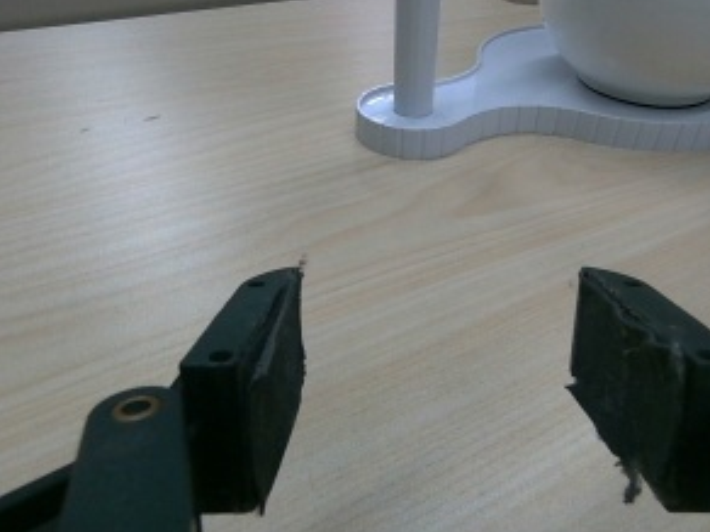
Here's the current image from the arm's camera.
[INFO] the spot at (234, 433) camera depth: 0.071 m
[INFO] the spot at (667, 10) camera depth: 0.214 m
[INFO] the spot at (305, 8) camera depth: 0.455 m
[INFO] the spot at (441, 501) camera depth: 0.123 m
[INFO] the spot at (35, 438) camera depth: 0.141 m
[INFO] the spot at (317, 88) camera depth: 0.318 m
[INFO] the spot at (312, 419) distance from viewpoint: 0.142 m
